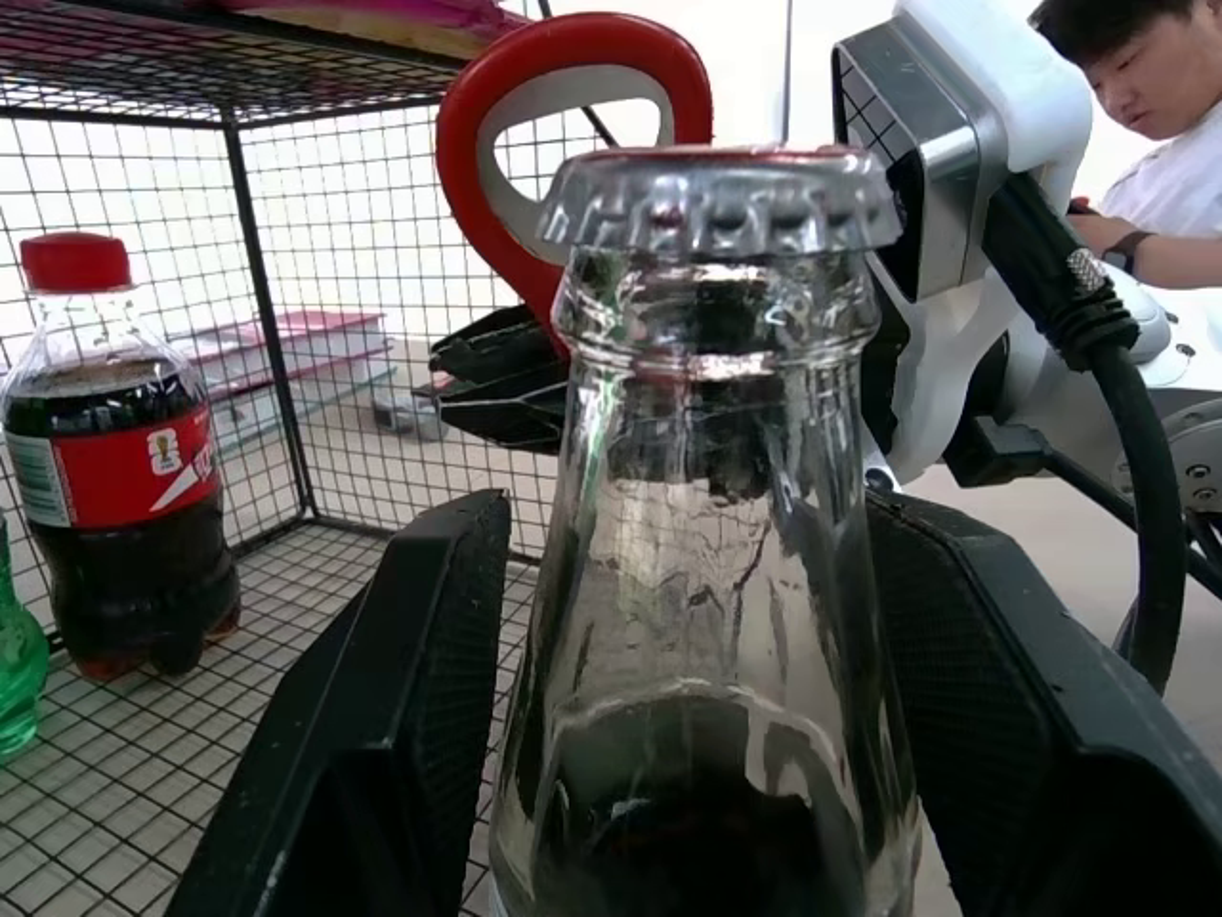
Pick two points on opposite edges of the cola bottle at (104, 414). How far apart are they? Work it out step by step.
Actual size ≈ 15.9 cm
Opposite edges: (69, 234), (155, 665)
Apparent size = √((155 − 69)² + (665 − 234)²) = 439 px
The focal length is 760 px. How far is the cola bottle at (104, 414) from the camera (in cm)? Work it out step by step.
Distance = focal length × actual size / apparent size = 760 × 15.9 / 439 = 27.5 cm
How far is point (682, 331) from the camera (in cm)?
7.2
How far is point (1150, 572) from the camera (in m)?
0.125
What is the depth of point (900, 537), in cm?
8.3
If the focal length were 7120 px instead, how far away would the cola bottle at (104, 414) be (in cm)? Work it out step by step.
Distance = focal length × actual size / apparent size = 7120 × 15.9 / 439 = 257.9 cm
